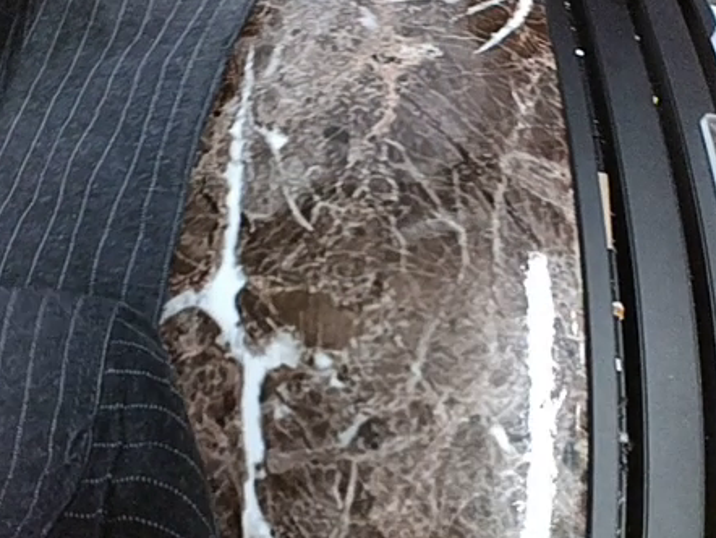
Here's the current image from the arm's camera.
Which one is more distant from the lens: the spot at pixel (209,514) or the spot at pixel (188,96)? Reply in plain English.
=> When the spot at pixel (209,514) and the spot at pixel (188,96) are compared by camera distance, the farther is the spot at pixel (188,96).
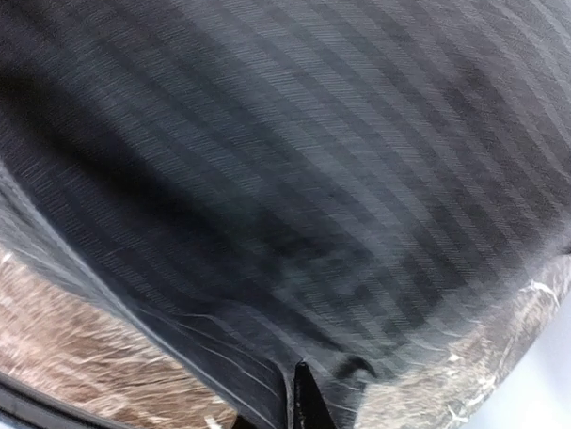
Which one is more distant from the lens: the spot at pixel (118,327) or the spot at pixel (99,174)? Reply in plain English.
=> When the spot at pixel (118,327) and the spot at pixel (99,174) are compared by camera distance, the farther is the spot at pixel (118,327).
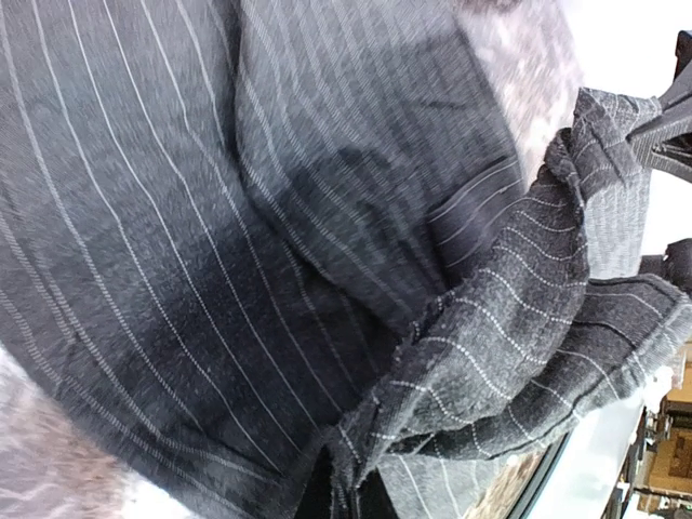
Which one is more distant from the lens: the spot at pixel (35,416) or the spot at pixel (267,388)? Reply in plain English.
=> When the spot at pixel (35,416) and the spot at pixel (267,388) are compared by camera distance, the farther is the spot at pixel (267,388).
